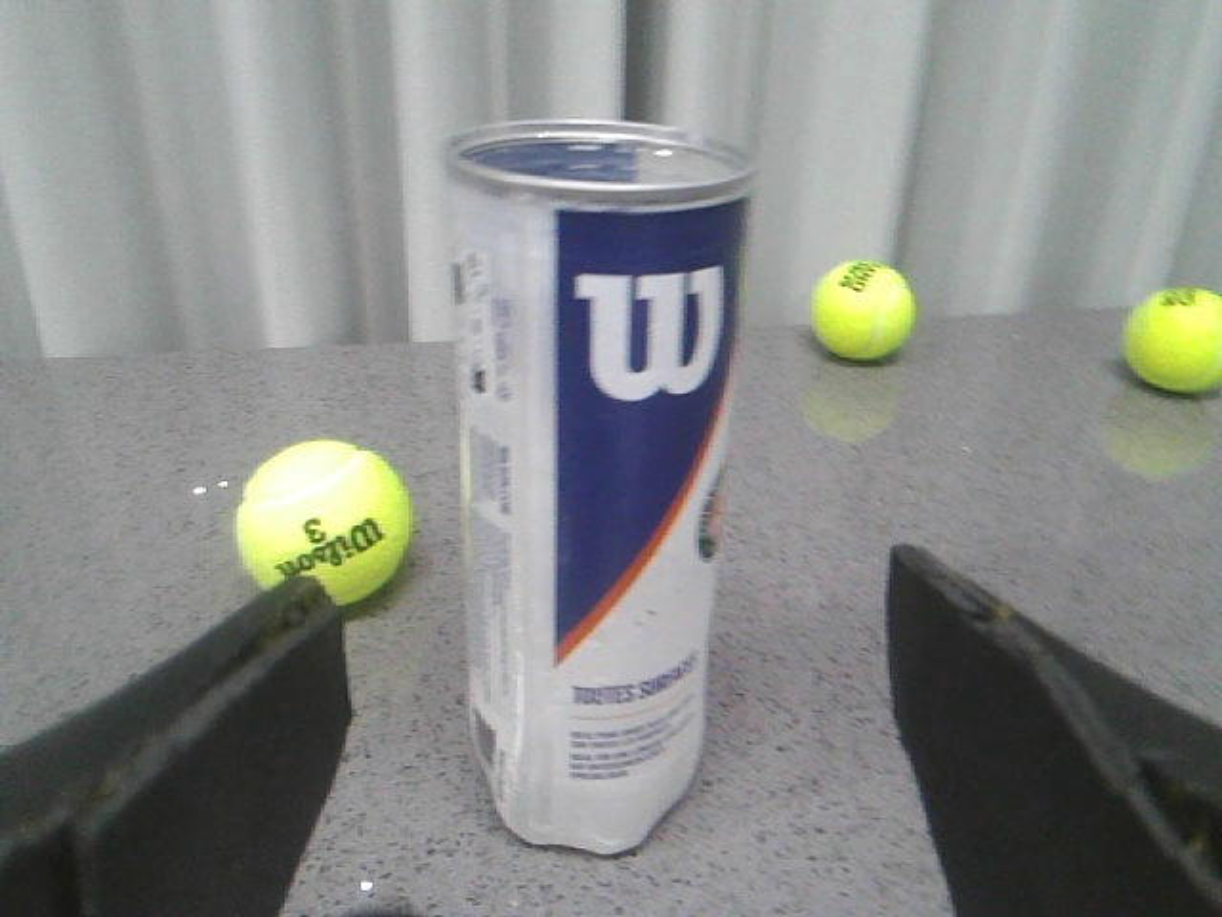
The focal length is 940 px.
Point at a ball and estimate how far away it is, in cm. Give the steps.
Pixel: (321, 522)
Edge pixels: (239, 501), (411, 537)
Apparent size = sqrt((411 - 239)^2 + (537 - 501)^2) = 176 px
Real size ≈ 6.6 cm
Distance from the camera = focal length * real size / apparent size = 940 * 6.6 / 176 = 35.2 cm
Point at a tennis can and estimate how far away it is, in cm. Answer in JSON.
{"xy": [602, 497], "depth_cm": 22.9}
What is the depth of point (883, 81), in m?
0.633
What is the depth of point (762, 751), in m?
0.330
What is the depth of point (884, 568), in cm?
42.8
